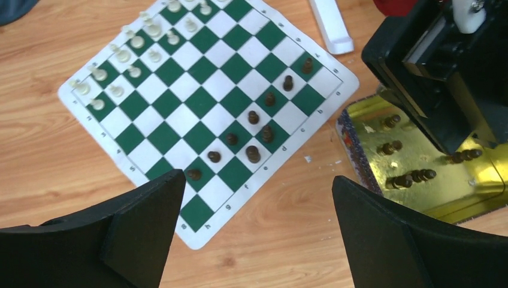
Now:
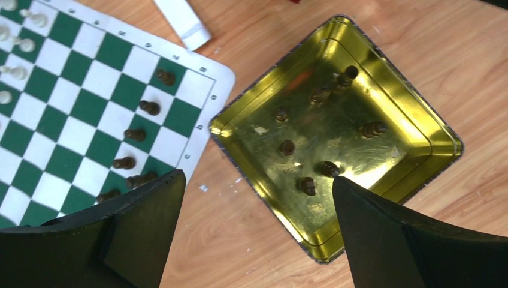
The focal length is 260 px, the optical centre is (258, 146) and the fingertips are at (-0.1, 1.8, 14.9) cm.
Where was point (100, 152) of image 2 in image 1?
[232, 104]
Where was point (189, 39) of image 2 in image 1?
[338, 45]
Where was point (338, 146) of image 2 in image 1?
[427, 161]
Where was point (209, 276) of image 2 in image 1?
[288, 231]
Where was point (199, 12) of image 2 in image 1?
[348, 29]
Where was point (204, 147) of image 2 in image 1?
[319, 127]
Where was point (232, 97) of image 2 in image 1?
[352, 98]
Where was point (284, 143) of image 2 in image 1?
[385, 145]
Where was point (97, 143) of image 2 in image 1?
[233, 96]
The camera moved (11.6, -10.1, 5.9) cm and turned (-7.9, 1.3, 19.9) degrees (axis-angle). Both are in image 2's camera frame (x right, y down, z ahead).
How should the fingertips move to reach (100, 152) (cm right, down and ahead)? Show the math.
Same point in image 1: (232, 104)
Lens distortion: small
Without the rotation = (232, 104) rotated by (7.9, -1.3, -19.9) degrees = (206, 80)
Shift in x = 206 − 100 = 106 px
Pixels from centre = 206 − 258 = -52 px
Depth = (focal length × move right − pixels from centre × move ahead) ÷ shift = (260 × 11.6 − (-52) × 5.9) ÷ 106 = (3016 − (-306.8)) ÷ 106 = 3322.8 ÷ 106 = 31.3 cm
Right of the camera ≈ -19.3 cm
Down from the camera ≈ 0.7 cm
Offset = (right, down, depth) − fingertips = (-19.3, 0.7, 31.3) − (-0.1, 1.8, 14.9) = (-19.2, -1.1, 16.4) cm
Between the fingers? no
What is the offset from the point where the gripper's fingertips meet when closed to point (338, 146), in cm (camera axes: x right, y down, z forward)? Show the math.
Same point in image 1: (427, 161)
Lens distortion: small
Without the rotation = (427, 161) rotated by (7.9, -1.3, -19.9) degrees = (410, 68)
Shift in y = 68 − 146 = -78 px
Pixels from centre = 68 − 146 = -78 px
Depth = (focal length × move down − pixels from centre × move ahead) ÷ shift = (260 × (-10.1) − (-78) × 5.9) ÷ (-78) = (-2626 − (-460.2)) ÷ (-78) = -2165.8 ÷ (-78) = 27.8 cm
Right of the camera = (x − centre x) × depth ÷ focal length = (338 − 258) × 27.8 ÷ 260 = 8.6 cm
Down from the camera = (y − centre y) × depth ÷ focal length = (146 − 146) × 27.8 ÷ 260 = 0.0 cm
Offset = (right, down, depth) − fingertips = (8.6, 0.0, 27.8) − (-0.1, 1.8, 14.9) = (8.7, -1.8, 12.9) cm
Between the fingers? no
